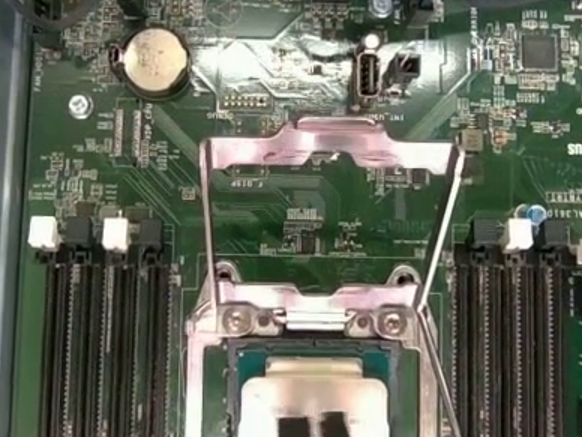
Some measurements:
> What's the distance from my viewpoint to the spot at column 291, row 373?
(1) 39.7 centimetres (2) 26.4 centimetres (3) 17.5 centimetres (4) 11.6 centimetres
(3)
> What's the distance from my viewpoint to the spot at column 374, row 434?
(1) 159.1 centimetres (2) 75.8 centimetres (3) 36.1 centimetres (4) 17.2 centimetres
(4)
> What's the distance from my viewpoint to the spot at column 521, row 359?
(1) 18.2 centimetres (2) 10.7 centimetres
(1)
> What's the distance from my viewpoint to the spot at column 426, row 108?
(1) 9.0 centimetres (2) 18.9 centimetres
(2)
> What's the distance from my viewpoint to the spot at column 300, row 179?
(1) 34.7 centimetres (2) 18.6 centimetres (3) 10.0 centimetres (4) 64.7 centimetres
(2)
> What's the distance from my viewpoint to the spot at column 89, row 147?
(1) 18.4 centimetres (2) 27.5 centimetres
(1)
